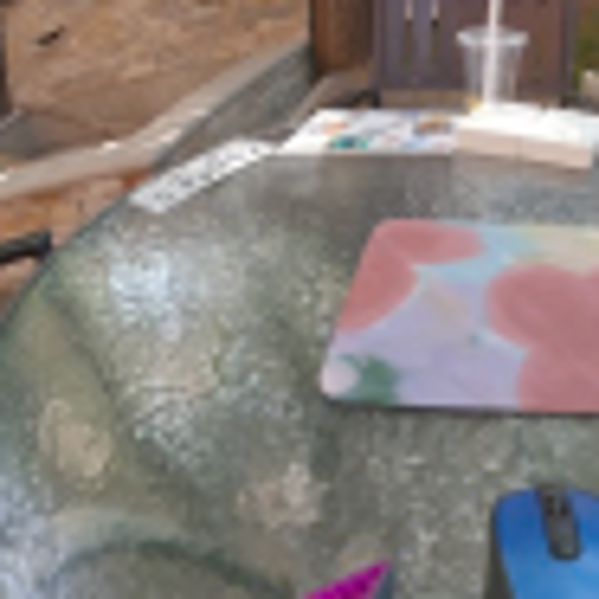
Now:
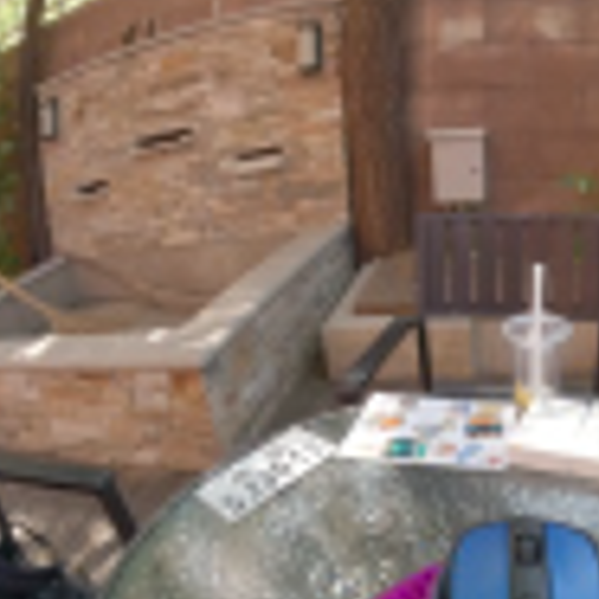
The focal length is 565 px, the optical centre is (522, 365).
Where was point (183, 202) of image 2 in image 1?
[142, 35]
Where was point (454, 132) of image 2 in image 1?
out of view
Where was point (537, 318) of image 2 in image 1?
[493, 27]
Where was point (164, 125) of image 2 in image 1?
out of view
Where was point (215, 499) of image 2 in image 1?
[143, 199]
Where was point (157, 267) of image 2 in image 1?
[113, 102]
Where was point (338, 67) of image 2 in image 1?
out of view
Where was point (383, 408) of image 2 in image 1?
[328, 120]
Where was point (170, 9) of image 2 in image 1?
out of view
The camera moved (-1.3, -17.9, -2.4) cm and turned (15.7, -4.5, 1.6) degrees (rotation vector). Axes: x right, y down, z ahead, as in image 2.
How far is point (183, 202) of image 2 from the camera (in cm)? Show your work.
Same point in image 1: (142, 35)
Lens distortion: too large to triangulate
Depth ~ 304.7 cm
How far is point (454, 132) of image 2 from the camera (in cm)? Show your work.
Same point in image 1: out of view, so can't triangulate
Depth ~ 304.5 cm
